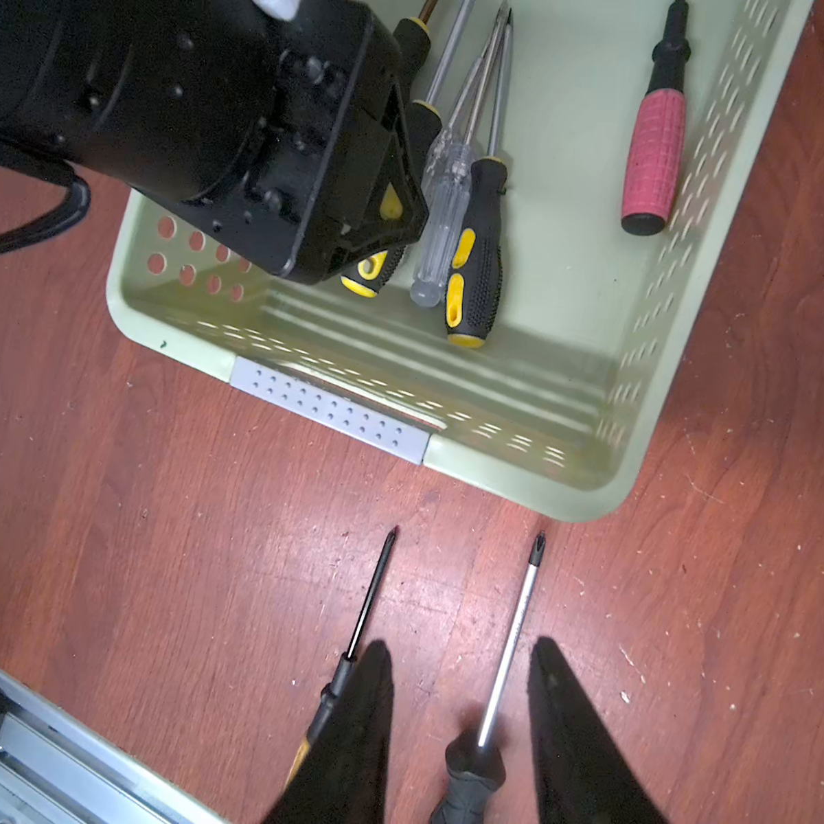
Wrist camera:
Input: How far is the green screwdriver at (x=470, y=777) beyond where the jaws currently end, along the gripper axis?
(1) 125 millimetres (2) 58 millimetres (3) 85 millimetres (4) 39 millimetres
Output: (2)
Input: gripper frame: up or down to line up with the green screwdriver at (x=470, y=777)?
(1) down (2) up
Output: (1)
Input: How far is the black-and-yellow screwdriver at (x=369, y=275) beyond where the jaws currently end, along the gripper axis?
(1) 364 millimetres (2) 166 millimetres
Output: (2)
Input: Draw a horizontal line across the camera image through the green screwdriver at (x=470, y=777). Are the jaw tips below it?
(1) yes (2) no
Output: (2)
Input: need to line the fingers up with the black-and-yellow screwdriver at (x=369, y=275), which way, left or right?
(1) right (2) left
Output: (2)
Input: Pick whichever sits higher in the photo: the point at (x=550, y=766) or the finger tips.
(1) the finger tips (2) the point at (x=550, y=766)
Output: (1)
